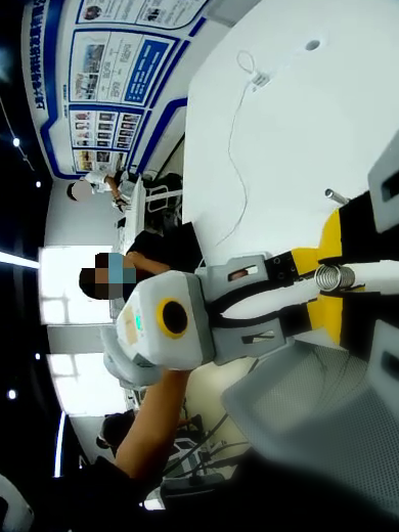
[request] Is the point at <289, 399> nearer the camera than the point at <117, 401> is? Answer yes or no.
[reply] Yes.
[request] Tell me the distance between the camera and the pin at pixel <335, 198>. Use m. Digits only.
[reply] 0.2
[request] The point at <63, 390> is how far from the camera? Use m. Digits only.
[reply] 3.6
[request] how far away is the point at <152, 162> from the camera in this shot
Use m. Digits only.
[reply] 3.8
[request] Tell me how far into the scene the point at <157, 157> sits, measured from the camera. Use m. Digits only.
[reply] 3.6
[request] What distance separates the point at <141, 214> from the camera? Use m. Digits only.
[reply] 2.1
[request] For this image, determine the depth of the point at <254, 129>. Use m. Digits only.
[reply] 0.4
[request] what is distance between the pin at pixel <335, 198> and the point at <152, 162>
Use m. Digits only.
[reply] 4.2
